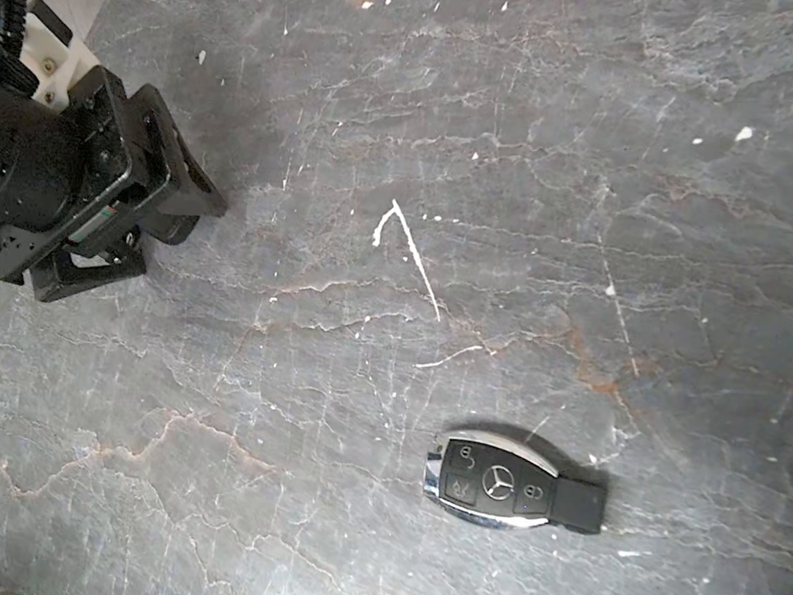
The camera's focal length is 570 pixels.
**What does the car key at (492,481) measure across, in inches?**
roughly 1.3 inches

**Let me know the length of the car key at (492,481). In inches, please.**
roughly 2.9 inches

**In this picture, how far from the camera is the car key at (492,481), in inches?**
roughly 9.5 inches

